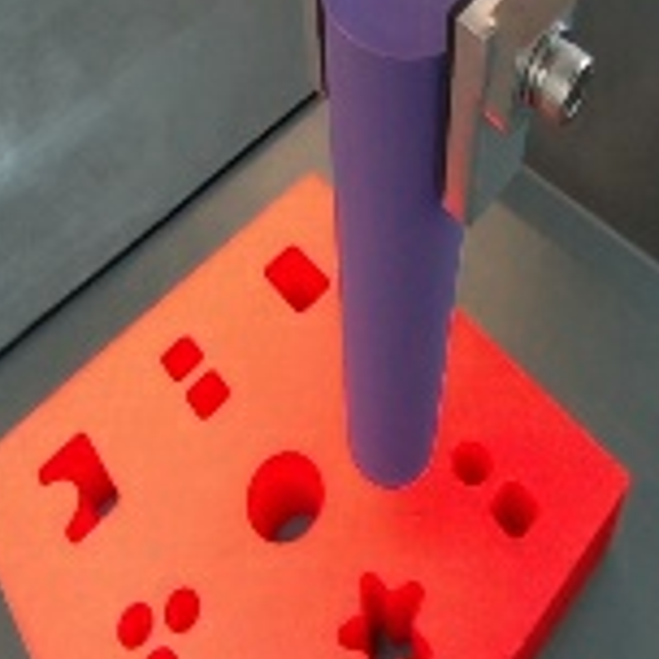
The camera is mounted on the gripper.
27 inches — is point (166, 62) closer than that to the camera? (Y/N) Y
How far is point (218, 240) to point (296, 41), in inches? 5.8 inches
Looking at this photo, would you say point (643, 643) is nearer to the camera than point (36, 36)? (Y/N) Y
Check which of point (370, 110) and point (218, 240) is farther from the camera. Point (218, 240)
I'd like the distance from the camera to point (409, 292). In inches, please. 6.3 inches
